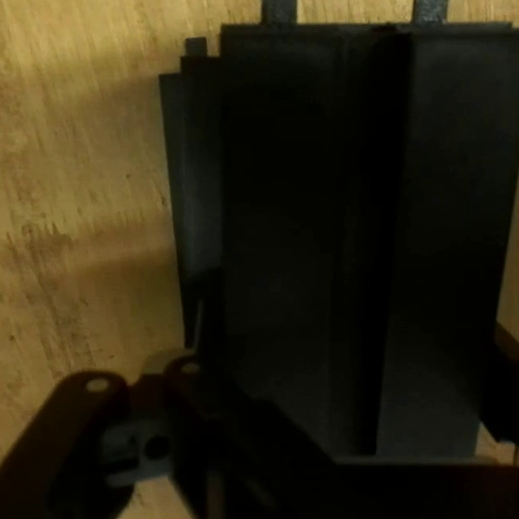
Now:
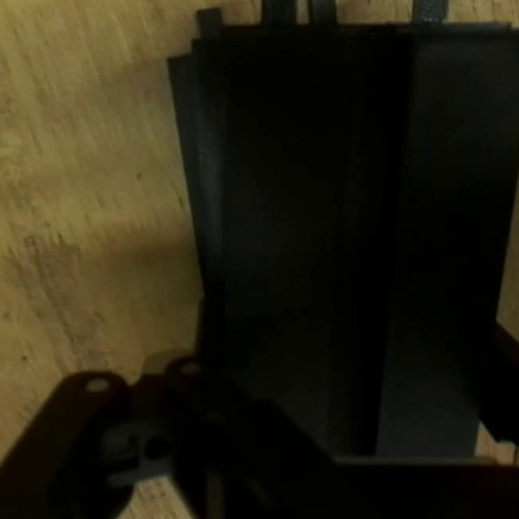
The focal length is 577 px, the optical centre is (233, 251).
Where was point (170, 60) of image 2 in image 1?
[161, 76]
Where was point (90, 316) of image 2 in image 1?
[75, 301]
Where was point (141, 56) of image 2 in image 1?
[136, 72]
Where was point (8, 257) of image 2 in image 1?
[6, 243]
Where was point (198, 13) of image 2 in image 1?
[187, 41]
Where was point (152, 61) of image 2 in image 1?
[146, 77]
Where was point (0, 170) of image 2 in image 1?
[6, 164]
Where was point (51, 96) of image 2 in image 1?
[56, 103]
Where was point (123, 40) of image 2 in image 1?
[123, 59]
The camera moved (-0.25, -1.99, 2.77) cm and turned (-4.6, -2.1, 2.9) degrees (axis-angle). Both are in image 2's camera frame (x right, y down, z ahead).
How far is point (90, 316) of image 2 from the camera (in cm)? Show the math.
Same point in image 1: (75, 301)
Lens distortion: small
Without the rotation = (75, 301) rotated by (4.6, 2.1, -2.9) degrees = (100, 262)
Shift in y = 262 - 316 = -54 px
Pixels from centre = 262 - 251 = 11 px
Depth = (focal length * move down - pixels from centre * move ahead) / shift = (577 * (-1.99) - 11 * 2.77) / (-54) = (-1148.23 - 30.47) / (-54) = -1178.7 / (-54) = 21.8 cm
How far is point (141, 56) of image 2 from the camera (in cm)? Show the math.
Same point in image 1: (136, 72)
Lens distortion: small
Without the rotation = (136, 72) rotated by (4.6, 2.1, -2.9) degrees = (145, 26)
Shift in y = 26 - 56 = -30 px
Pixels from centre = 26 - 251 = -225 px
Depth = (focal length * move down - pixels from centre * move ahead) / shift = (577 * (-1.99) - (-225) * 2.77) / (-30) = (-1148.23 - (-623.25)) / (-30) = -524.98 / (-30) = 17.5 cm
